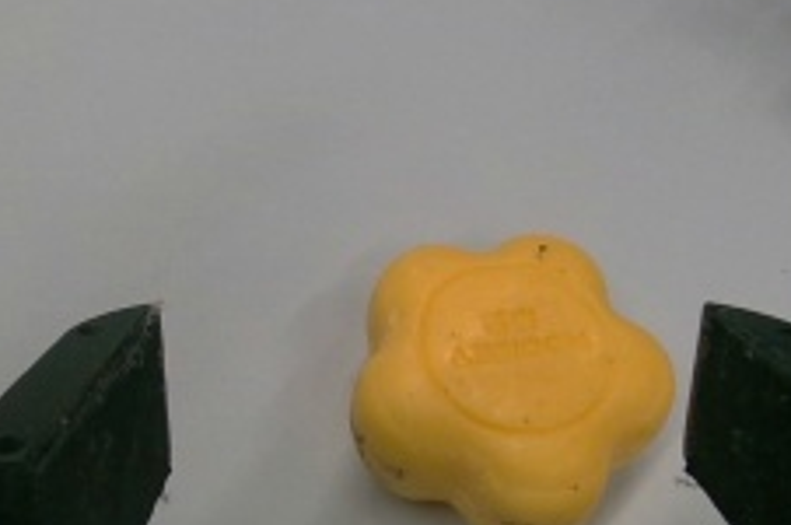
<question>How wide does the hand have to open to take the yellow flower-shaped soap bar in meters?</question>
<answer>0.058m</answer>
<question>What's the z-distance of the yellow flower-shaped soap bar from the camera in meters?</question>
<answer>0.141m</answer>
